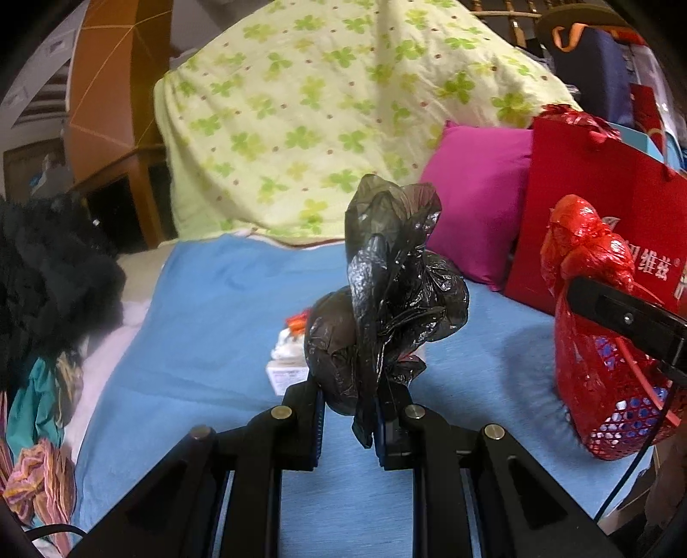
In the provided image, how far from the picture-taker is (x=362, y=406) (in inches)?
3.57

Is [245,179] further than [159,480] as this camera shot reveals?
Yes

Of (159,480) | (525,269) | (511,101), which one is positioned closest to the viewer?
(159,480)

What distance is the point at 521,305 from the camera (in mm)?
400

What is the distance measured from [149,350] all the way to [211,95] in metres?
0.92

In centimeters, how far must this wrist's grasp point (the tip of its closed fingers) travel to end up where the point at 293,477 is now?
17.6

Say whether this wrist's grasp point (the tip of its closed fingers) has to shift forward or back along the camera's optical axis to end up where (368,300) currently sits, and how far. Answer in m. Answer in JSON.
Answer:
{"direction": "back", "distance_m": 0.042}

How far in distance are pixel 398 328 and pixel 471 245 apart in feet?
1.45

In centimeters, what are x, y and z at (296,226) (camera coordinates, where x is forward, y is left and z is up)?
(80.3, 14.4, 21.3)

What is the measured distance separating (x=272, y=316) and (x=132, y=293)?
0.47 metres

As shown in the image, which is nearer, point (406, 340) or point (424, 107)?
point (406, 340)

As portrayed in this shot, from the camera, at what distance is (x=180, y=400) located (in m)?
0.30

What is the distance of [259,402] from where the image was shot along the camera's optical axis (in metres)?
0.30

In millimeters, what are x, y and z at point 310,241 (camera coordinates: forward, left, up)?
(763, 94, 156)

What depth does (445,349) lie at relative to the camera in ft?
1.11

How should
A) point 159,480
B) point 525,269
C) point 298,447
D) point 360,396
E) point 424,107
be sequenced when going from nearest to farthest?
point 159,480 < point 298,447 < point 360,396 < point 525,269 < point 424,107

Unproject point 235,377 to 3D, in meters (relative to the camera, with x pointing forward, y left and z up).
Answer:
(0.339, 0.151, -0.116)

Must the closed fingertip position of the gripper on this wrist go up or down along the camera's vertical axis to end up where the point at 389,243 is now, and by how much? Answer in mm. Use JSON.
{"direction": "up", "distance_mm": 53}

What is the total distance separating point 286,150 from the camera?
0.83 metres

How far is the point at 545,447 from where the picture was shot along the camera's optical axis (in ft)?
0.61

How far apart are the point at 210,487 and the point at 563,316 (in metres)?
0.16

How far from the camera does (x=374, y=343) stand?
0.09 metres

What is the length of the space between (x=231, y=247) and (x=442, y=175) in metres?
0.54

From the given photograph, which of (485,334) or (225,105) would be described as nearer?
(485,334)

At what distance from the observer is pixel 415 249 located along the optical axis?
0.330 ft

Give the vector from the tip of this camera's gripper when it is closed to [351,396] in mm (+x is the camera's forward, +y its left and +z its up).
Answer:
(-36, -4, -4)

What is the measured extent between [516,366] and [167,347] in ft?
1.84
